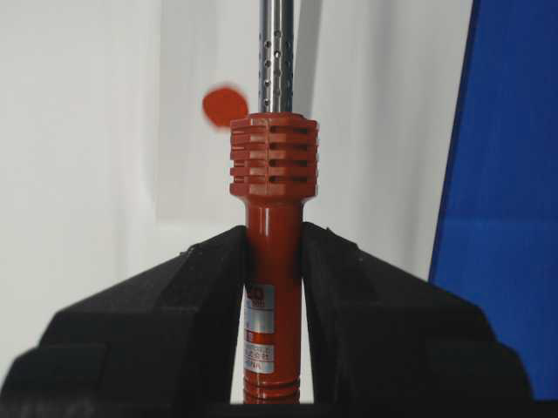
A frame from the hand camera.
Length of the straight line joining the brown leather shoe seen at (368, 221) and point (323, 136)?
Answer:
No brown leather shoe visible
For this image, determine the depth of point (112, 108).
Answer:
About 24.7 cm
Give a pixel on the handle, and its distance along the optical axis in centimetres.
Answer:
(272, 262), 15.5 cm
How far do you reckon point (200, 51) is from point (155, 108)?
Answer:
About 3.2 cm
